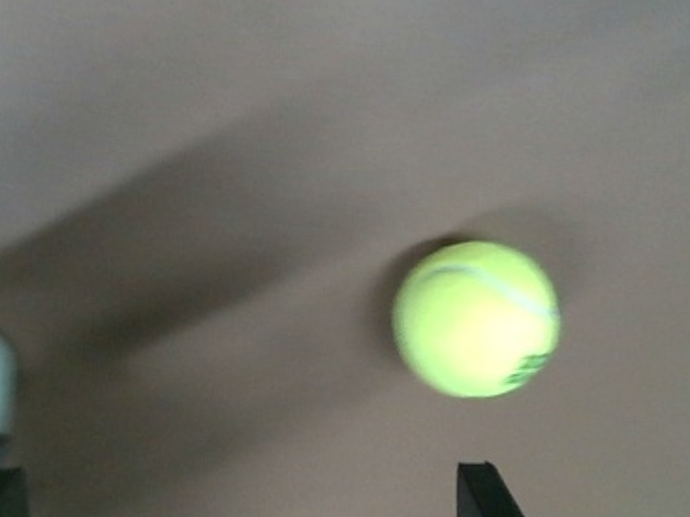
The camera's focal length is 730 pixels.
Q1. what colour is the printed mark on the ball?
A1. The printed mark is dark green.

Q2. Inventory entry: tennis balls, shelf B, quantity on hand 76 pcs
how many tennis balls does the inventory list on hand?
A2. The inventory lists 76 pcs on hand.

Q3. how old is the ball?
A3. I can't tell the ball's age from this photo.

Q4. i need the depth for the yellow-green tennis ball at (476,320)
I need it in inches.
A4. Approximately 12.0 in

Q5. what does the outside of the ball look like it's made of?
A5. It looks like fuzzy felt, as on a typical tennis ball.

